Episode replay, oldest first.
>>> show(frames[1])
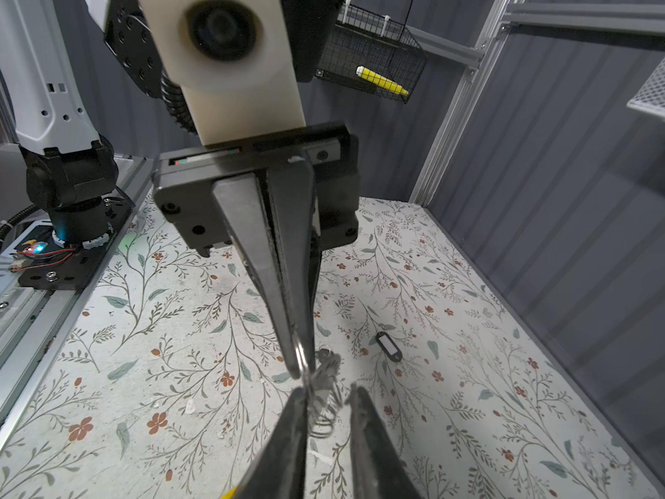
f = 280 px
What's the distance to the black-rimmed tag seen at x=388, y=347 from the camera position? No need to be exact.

Approximately 0.42m.

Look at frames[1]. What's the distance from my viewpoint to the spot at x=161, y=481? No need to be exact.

Approximately 0.25m.

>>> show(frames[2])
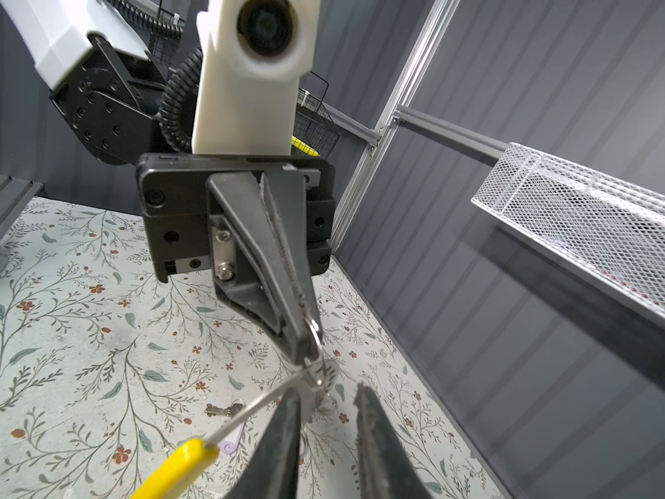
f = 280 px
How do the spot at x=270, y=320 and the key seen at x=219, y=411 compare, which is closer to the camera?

The spot at x=270, y=320.

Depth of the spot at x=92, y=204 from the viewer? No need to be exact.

Approximately 0.63m.

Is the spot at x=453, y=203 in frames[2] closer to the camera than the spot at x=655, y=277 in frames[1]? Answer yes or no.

No.

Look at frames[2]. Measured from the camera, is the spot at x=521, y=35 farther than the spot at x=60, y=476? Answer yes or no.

Yes.

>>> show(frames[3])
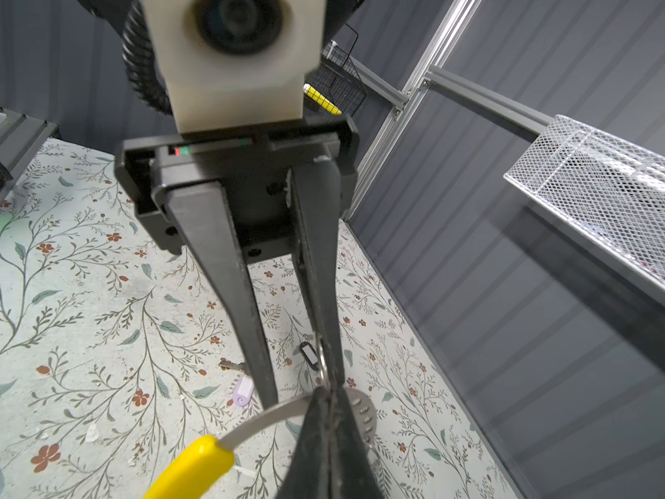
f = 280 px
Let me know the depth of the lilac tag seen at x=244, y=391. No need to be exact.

Approximately 0.36m.

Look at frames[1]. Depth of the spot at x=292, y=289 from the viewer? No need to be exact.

Approximately 0.11m.

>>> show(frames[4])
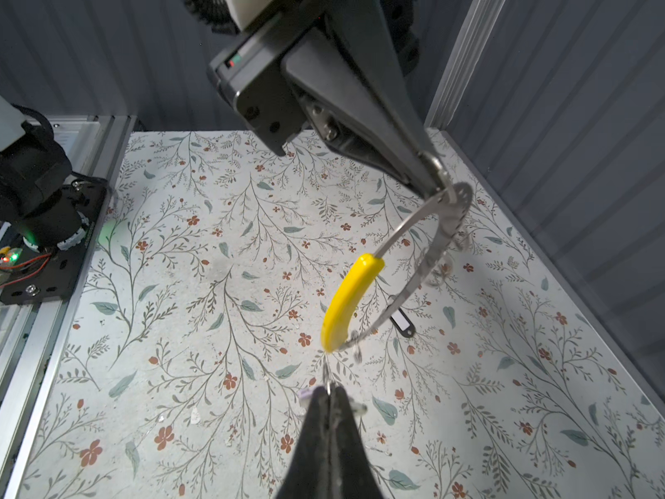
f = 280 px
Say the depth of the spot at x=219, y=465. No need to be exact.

Approximately 0.28m.

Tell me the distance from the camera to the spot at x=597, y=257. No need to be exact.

Approximately 0.46m.

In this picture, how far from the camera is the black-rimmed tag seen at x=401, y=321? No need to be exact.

Approximately 0.39m.

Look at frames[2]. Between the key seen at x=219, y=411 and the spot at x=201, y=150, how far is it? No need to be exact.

Approximately 0.34m.

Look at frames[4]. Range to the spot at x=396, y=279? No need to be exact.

Approximately 0.43m.

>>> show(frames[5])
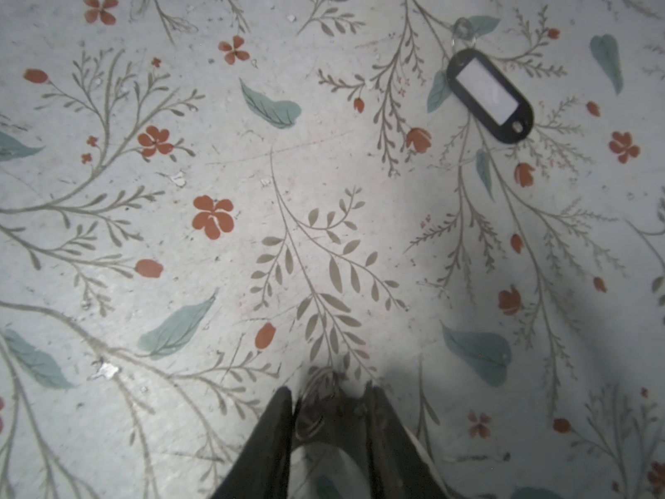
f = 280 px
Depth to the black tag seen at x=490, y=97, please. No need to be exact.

Approximately 0.13m.

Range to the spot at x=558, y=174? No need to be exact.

Approximately 0.13m.

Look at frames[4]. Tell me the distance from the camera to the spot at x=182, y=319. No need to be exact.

Approximately 0.35m.

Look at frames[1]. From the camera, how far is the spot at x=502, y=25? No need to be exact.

Approximately 0.64m.

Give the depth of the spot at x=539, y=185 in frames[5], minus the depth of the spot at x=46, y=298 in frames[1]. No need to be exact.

-0.23m.

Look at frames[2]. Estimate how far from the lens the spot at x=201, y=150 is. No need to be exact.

Approximately 0.14m.

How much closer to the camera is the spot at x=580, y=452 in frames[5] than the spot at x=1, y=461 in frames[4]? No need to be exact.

0.14m.

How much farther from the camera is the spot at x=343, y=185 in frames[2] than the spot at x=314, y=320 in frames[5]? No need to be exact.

0.79m.

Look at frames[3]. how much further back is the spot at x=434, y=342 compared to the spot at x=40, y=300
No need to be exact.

Approximately 0.34m.

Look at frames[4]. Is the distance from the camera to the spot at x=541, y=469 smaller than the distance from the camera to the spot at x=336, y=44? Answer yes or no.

No.

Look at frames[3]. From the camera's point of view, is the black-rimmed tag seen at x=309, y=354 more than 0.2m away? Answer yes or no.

Yes.

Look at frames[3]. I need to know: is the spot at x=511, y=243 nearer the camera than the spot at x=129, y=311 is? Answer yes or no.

No.

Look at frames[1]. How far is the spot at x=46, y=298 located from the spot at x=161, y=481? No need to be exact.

Approximately 0.28m.

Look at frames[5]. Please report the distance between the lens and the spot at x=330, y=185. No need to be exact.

Approximately 0.12m.

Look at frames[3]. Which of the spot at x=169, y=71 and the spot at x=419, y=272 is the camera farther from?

The spot at x=419, y=272.

